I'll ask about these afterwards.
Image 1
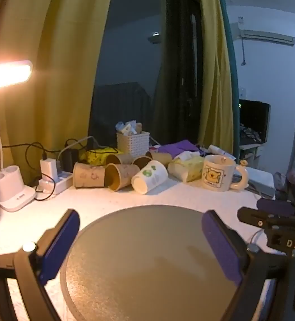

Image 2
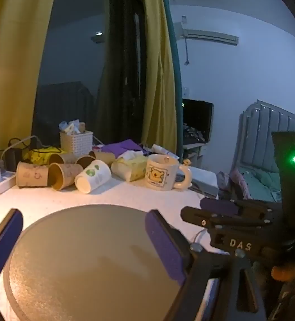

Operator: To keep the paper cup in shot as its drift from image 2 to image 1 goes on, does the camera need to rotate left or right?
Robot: right
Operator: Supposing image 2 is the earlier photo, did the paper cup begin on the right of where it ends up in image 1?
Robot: no
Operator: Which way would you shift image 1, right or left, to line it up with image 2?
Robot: left
